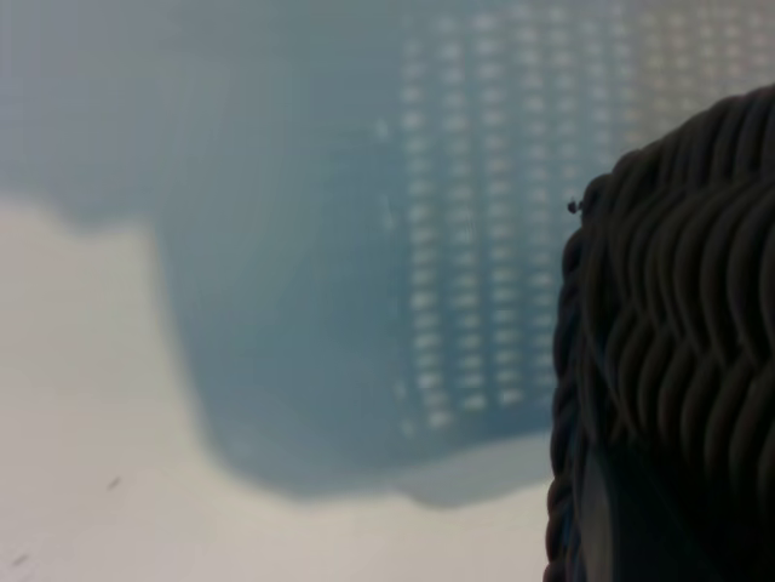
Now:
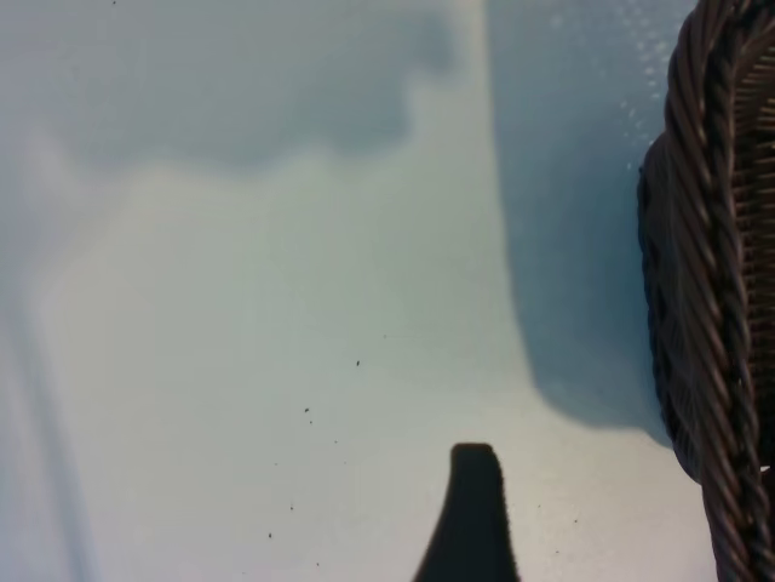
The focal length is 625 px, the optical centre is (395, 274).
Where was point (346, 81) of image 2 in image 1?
[240, 39]
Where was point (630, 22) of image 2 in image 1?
[593, 44]
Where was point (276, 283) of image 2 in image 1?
[98, 309]
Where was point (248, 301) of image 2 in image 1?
[50, 332]
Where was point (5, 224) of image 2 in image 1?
out of view
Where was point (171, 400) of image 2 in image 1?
out of view
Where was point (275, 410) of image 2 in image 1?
[73, 490]
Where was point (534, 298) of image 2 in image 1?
[441, 358]
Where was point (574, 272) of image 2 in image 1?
[490, 330]
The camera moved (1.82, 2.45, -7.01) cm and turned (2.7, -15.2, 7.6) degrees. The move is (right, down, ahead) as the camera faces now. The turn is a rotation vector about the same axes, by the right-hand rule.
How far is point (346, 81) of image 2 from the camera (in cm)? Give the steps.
Match in image 1: (240, 39)
Lens distortion: small
With the camera's turn undone = (240, 39) rotated by (-2.7, 15.2, -7.6) degrees = (383, 90)
Parallax in x = 383 - 346 = 37 px
Pixels from centre = 383 - 395 = -12 px
Depth = (focal length × move right - pixels from centre × move ahead) / parallax = (625 × 1.82 - (-12) × (-7.01)) / 37 = (1137.5 - 84.12) / 37 = 1053.38 / 37 = 28.5 cm
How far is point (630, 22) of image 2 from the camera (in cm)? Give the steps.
Match in image 1: (593, 44)
Lens distortion: small
With the camera's turn undone = (593, 44) rotated by (-2.7, 15.2, -7.6) degrees = (755, 13)
Parallax in x = 755 - 630 = 125 px
Pixels from centre = 755 - 395 = 360 px
Depth = (focal length × move right - pixels from centre × move ahead) / parallax = (625 × 1.82 - 360 × (-7.01)) / 125 = (1137.5 - (-2523.6)) / 125 = 3661.1 / 125 = 29.3 cm
